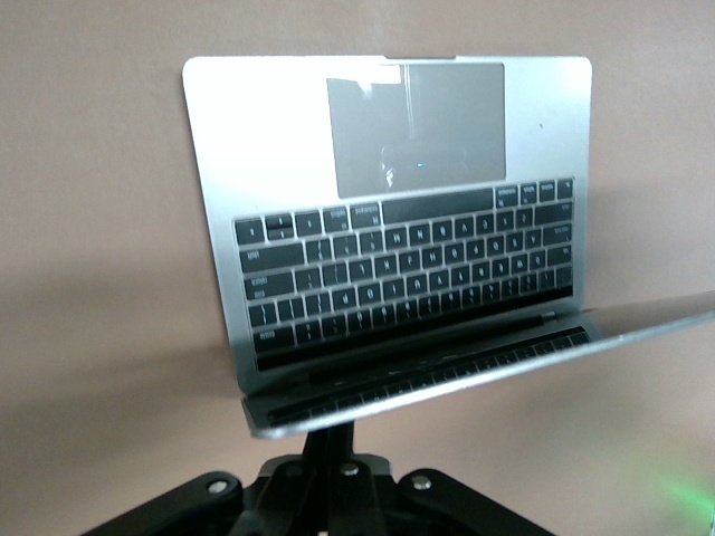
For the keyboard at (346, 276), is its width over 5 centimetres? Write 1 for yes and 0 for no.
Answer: 1
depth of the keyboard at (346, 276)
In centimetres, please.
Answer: 30.0
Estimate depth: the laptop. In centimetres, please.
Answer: 30.1
